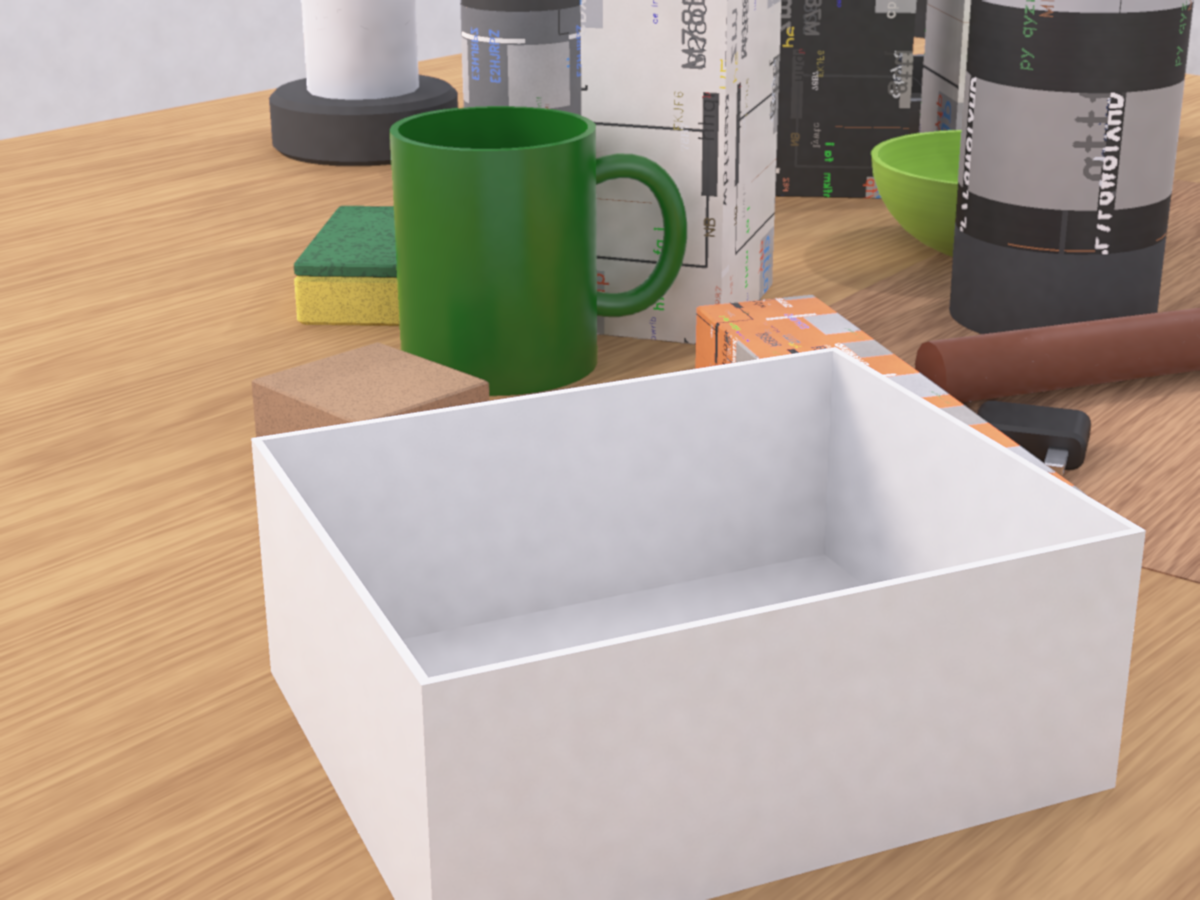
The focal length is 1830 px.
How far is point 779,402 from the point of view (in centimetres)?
54.4

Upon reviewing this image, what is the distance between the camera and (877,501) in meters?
0.535

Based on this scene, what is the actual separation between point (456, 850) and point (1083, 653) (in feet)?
0.517

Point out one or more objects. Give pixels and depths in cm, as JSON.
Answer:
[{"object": "bin", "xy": [700, 705], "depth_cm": 39.2}]

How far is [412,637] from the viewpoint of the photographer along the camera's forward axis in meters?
0.522

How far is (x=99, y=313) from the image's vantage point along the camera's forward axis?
80.8 cm

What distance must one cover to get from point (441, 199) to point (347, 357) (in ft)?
0.229

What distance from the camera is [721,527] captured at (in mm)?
552

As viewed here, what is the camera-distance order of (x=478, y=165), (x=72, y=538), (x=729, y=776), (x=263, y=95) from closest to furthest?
1. (x=729, y=776)
2. (x=72, y=538)
3. (x=478, y=165)
4. (x=263, y=95)

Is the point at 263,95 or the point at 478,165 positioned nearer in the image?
the point at 478,165

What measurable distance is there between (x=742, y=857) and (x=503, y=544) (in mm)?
142

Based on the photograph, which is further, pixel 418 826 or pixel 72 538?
pixel 72 538

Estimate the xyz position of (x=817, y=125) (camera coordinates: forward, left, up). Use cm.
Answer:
(97.2, -11.6, 17.2)

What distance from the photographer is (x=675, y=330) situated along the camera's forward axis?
0.764 metres

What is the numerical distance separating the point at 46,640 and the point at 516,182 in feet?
0.825

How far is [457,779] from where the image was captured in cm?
37.4

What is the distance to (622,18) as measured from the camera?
72.3cm

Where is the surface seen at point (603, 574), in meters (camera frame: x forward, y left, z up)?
(0.541, -0.001, -0.037)
